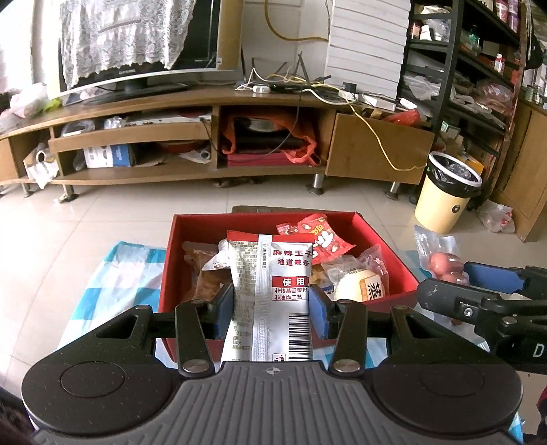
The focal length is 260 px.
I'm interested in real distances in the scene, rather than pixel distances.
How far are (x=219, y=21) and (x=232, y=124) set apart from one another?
1.368 ft

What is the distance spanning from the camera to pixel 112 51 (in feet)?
2.15

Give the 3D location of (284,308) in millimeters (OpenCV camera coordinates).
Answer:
(6, 42, 135)

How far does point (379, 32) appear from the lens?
82.1 centimetres

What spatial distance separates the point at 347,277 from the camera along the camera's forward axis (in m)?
0.26

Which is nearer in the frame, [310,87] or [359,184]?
[310,87]

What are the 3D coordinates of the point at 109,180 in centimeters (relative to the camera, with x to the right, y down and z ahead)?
(-60.6, -18.9, 79.4)

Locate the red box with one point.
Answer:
(386,258)

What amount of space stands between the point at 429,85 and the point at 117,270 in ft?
3.97

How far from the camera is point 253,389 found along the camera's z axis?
2.04 inches

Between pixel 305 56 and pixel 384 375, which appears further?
pixel 305 56

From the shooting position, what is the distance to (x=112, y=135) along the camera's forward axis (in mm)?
698

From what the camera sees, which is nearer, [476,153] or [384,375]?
[384,375]

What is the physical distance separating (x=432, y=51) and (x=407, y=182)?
2.080ft

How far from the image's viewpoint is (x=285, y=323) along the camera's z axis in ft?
0.43

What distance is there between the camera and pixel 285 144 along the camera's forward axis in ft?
2.86

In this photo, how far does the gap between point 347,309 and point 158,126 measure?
0.81 m

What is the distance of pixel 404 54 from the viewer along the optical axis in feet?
2.92
